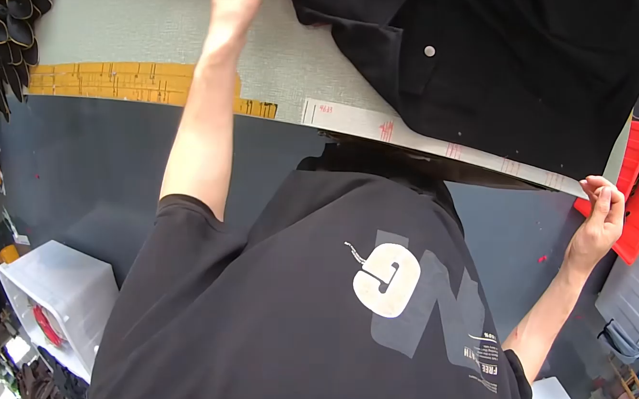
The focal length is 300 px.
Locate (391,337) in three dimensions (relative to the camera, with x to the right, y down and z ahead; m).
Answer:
(0.058, 0.114, 0.219)

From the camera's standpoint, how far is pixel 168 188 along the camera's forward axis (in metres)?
0.296

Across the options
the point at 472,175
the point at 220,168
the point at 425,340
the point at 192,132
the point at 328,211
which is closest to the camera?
the point at 425,340

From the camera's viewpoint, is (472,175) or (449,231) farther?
(472,175)

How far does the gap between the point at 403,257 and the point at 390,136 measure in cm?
19.1

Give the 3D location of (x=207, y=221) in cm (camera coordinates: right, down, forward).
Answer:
(-12.0, 2.4, 29.9)

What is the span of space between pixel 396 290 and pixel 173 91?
43.1 cm

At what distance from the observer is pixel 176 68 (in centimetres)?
40.0

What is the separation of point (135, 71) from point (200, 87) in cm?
26.0

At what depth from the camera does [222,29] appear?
0.260 m

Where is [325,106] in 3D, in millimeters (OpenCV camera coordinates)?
(9, -132, 408)

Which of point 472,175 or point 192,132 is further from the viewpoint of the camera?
point 472,175

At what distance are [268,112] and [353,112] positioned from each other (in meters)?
0.124

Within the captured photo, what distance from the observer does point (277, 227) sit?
1.216 feet

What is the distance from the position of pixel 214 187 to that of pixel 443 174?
406mm

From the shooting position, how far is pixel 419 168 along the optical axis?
1.704 feet

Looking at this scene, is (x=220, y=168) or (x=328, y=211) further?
(x=328, y=211)

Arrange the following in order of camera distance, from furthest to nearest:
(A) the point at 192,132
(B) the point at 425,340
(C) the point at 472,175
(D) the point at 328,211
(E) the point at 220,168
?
(C) the point at 472,175
(D) the point at 328,211
(E) the point at 220,168
(A) the point at 192,132
(B) the point at 425,340

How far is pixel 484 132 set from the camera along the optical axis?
15.36 inches

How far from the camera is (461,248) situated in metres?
0.340

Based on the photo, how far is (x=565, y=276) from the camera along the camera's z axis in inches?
10.78

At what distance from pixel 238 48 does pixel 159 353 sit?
0.973ft

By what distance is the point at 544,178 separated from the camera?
40.4 centimetres
